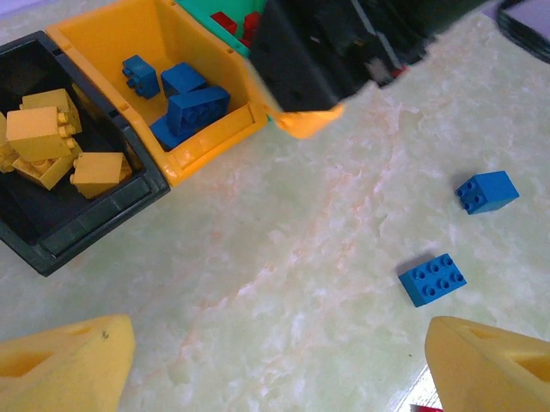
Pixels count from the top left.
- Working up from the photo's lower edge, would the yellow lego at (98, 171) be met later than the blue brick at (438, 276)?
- Yes.
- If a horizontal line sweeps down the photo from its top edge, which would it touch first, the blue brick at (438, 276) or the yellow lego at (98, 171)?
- The yellow lego.
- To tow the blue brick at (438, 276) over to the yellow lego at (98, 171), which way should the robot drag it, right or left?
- Left.
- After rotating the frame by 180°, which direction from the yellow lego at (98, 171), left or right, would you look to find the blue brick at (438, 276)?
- Left.
